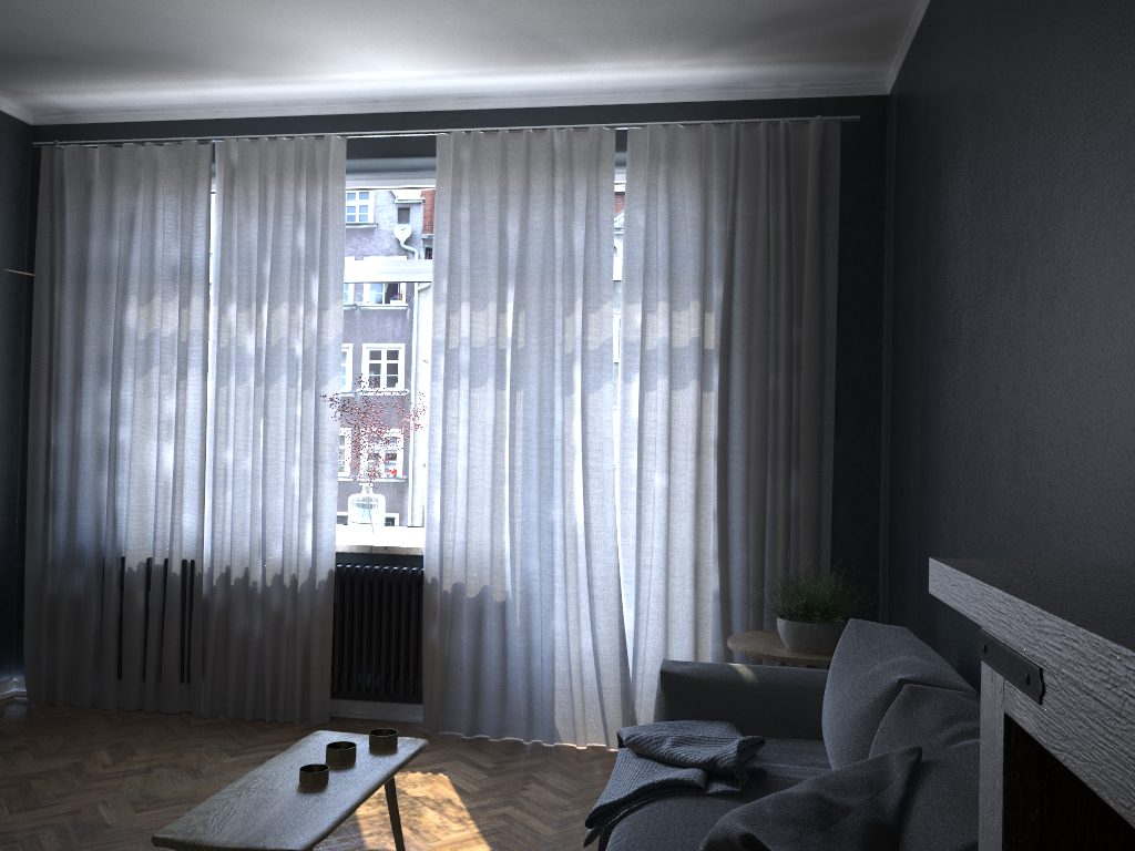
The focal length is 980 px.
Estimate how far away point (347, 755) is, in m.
2.294
